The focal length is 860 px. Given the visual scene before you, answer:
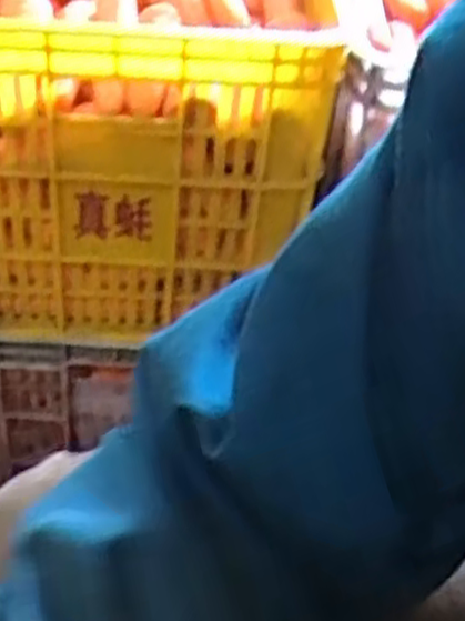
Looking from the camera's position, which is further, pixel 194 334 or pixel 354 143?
pixel 354 143

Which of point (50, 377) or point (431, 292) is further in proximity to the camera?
point (50, 377)

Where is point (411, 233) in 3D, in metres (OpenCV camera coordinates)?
(0.050, -0.021, 0.249)

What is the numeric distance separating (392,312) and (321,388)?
3.4cm

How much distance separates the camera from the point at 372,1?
87.7 cm

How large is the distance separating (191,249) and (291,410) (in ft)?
1.581

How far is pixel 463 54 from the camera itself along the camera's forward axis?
225mm

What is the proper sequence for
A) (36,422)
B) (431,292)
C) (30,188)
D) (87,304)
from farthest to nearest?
(36,422) > (87,304) > (30,188) > (431,292)

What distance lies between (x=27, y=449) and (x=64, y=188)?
0.316 m

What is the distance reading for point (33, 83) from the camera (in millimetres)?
657

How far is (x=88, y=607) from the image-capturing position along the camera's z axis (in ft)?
0.804

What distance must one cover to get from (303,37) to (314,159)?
0.340ft

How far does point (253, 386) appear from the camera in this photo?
29.0cm

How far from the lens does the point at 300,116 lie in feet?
2.229

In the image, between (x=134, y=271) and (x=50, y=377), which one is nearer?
(x=134, y=271)

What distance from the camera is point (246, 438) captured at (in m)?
0.280

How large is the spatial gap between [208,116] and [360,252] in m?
0.424

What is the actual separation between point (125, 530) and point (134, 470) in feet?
0.097

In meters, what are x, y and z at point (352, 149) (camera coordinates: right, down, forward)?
(0.099, -0.133, 0.747)

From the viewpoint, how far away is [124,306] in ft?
2.575

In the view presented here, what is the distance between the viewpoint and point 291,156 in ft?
2.295

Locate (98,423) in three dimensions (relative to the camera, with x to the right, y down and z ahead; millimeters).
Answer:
(-141, 119, 886)

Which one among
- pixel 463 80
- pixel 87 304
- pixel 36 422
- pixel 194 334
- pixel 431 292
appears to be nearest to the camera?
pixel 463 80
